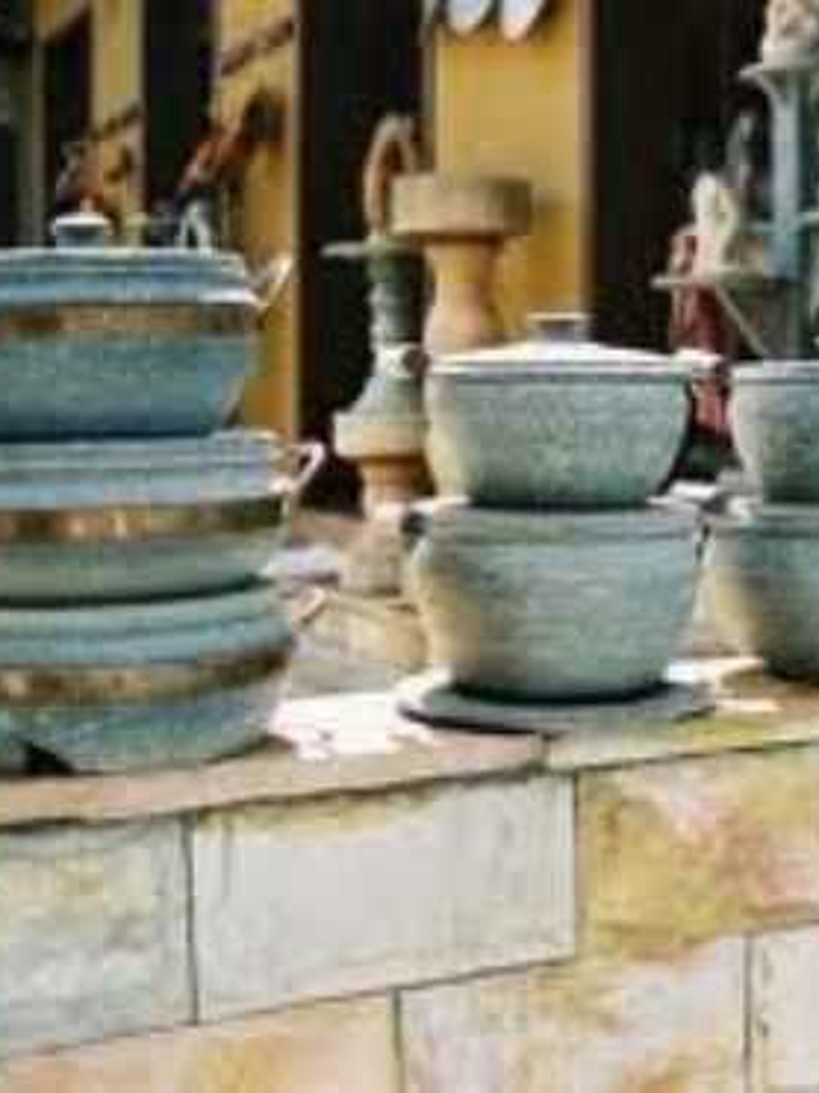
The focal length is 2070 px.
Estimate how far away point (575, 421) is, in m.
1.592
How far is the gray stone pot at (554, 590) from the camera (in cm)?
158.4
